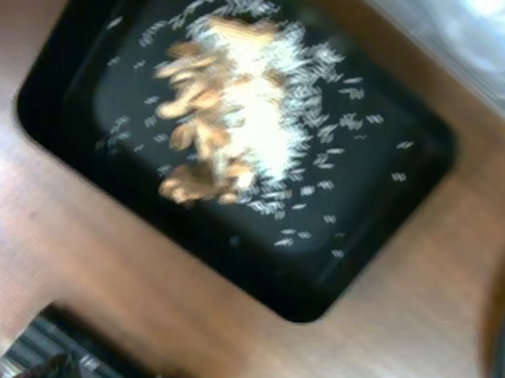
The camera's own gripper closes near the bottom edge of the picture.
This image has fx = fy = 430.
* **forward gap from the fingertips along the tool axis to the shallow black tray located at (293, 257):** 23.9 centimetres
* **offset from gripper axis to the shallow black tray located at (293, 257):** left by 0.3 centimetres; down by 11.3 centimetres
